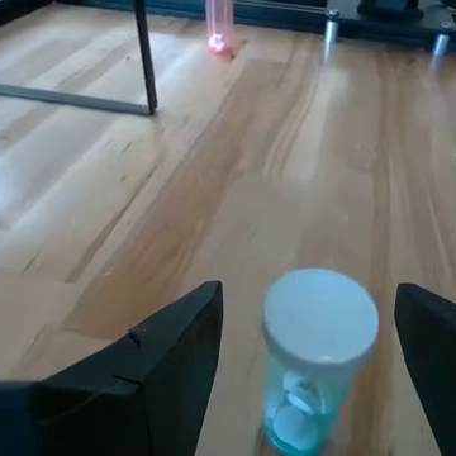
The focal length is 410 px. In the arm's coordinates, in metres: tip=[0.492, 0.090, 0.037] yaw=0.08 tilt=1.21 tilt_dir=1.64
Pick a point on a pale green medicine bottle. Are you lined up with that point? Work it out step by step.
Pale green medicine bottle: at (318, 355)
Where the gripper would land if it went straight down: (317, 302)
Error right in the image ≈ -0.003 m
Error up in the image ≈ -0.022 m
Image right, in the arm's axes = (cos(yaw), sin(yaw)) = (cos(0.08), sin(0.08)) = (0.997, 0.080)
Image up, in the arm's axes = (-sin(yaw), cos(yaw)) = (-0.080, 0.997)
Move = error right × image right + error up × image up = -0.003 × (0.997, 0.080) + (-0.022) × (-0.080, 0.997) = (-0.001, -0.022) m
Target = tip + move = (0.492, 0.090) + (-0.001, -0.022) = (0.491, 0.068) m
Distance to move = √((-0.001)² + (-0.022)²) = 0.022 m
Lined up (within 0.02 m)? 0.022 ≥ 0.02, so no
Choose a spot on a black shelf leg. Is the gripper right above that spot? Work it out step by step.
Black shelf leg: at (146, 57)
Where the gripper would land if it went straight down: (317, 302)
Error right in the image ≈ -0.096 m
Error up in the image ≈ 0.199 m
Image right, in the arm's axes = (cos(yaw), sin(yaw)) = (cos(0.08), sin(0.08)) = (0.997, 0.080)
Image up, in the arm's axes = (-sin(yaw), cos(yaw)) = (-0.080, 0.997)
Move = error right × image right + error up × image up = -0.096 × (0.997, 0.080) + 0.199 × (-0.080, 0.997) = (-0.112, 0.191) m
Target = tip + move = (0.492, 0.090) + (-0.112, 0.191) = (0.380, 0.281) m
Distance to move = √((-0.112)² + 0.191²) = 0.221 m
Lined up (within 0.02 m)? 0.221 ≥ 0.02, so no
